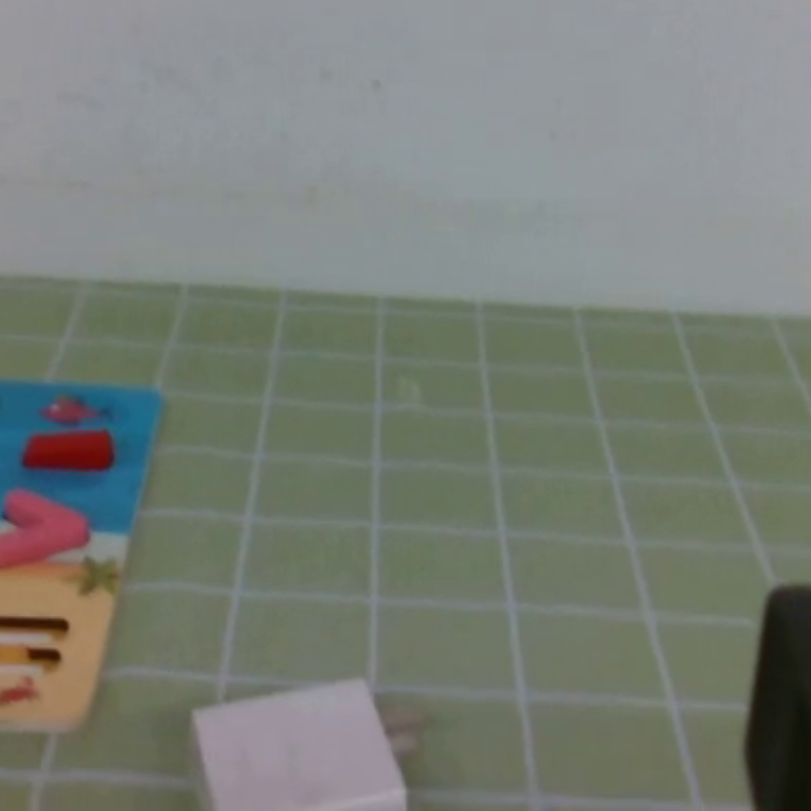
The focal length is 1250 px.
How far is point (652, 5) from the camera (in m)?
0.562
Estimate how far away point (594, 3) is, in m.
0.561
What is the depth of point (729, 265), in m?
0.634
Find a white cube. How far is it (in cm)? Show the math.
Position in the image: (301, 749)
Opposite edges: (195, 745), (389, 745)
Size in pixels = 389 - 195 = 194 px
Physical size: about 5.5 cm
Distance = focal length * physical size / size in pixels = 1250 * 5.5 / 194 = 35.4 cm
